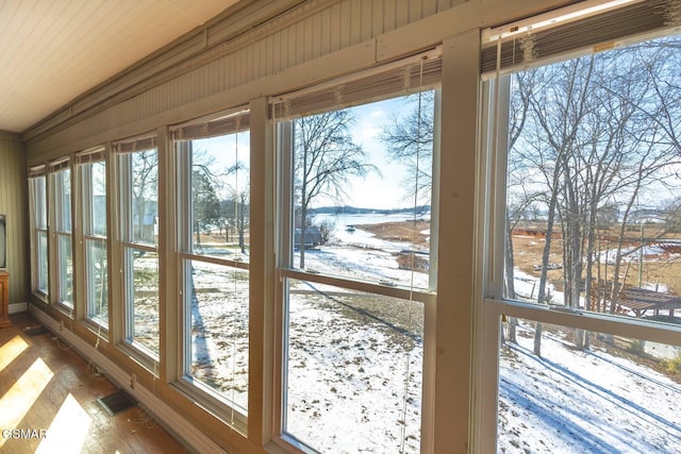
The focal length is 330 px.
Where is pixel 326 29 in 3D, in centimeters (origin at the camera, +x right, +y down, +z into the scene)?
(-6, -86, 142)

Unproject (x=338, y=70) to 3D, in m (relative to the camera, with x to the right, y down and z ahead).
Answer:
(-0.01, -0.65, 1.36)

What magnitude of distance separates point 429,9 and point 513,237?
83 cm

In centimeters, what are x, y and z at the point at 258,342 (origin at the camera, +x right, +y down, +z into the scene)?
(-44, 61, 174)

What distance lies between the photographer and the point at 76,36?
202cm

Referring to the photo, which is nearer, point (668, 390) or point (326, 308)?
point (668, 390)

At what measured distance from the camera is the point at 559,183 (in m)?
0.98

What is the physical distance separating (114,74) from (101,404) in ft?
8.59

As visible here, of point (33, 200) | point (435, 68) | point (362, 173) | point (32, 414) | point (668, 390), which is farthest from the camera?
point (33, 200)

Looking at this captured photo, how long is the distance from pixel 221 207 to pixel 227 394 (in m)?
1.18

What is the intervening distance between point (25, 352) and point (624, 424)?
198 inches

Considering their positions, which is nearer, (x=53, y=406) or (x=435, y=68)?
(x=435, y=68)

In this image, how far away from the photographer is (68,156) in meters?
3.50

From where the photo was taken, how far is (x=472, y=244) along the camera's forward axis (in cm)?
106

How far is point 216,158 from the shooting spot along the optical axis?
2121 millimetres

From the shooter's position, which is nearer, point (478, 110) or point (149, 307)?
point (478, 110)

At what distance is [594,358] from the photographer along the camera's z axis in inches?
36.9

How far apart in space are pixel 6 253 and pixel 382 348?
6033mm

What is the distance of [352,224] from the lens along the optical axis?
146 cm

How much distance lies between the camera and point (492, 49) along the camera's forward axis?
1029mm

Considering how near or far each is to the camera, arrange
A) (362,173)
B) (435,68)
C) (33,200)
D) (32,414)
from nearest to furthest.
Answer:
(435,68) → (362,173) → (32,414) → (33,200)

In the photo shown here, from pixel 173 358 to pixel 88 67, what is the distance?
89.4 inches

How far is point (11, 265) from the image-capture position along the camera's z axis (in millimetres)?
4809
